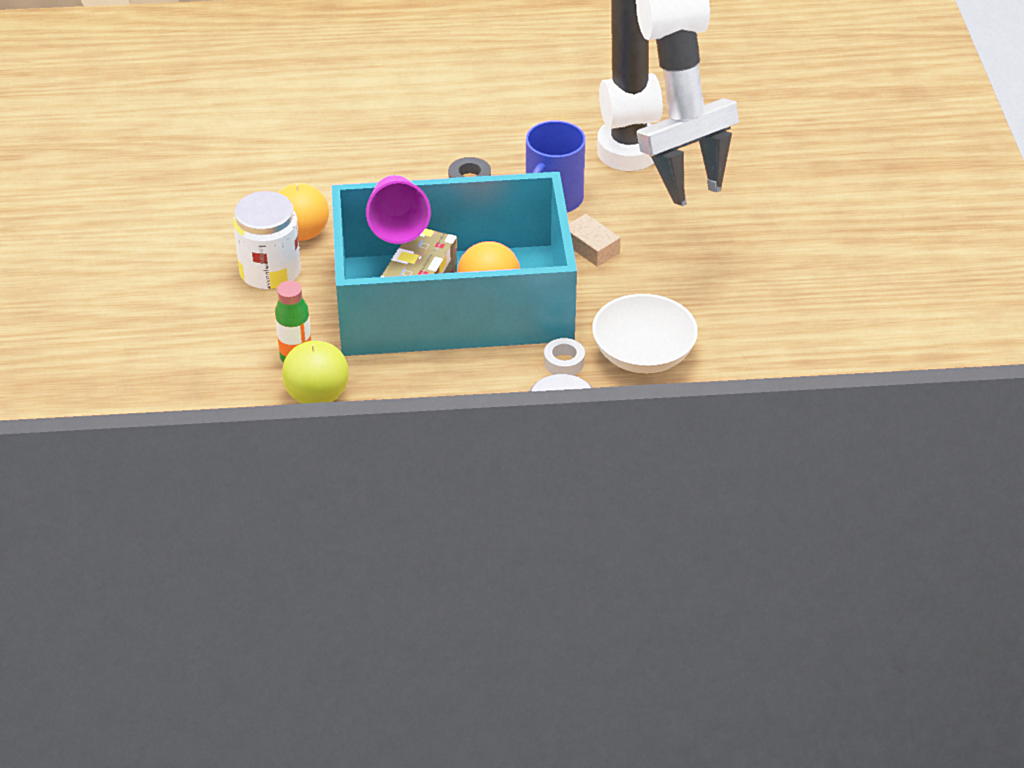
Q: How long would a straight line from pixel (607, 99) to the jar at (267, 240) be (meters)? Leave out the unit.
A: 0.53
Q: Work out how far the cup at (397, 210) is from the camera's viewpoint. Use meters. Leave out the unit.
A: 2.62
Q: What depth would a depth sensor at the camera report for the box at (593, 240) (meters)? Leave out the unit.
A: 2.68
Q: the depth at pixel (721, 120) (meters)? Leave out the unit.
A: 2.52
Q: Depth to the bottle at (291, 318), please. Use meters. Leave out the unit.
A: 2.49
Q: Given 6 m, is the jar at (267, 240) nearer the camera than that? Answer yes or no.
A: yes
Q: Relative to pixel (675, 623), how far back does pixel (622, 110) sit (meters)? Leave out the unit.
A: 0.48
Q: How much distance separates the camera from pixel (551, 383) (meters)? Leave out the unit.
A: 2.47
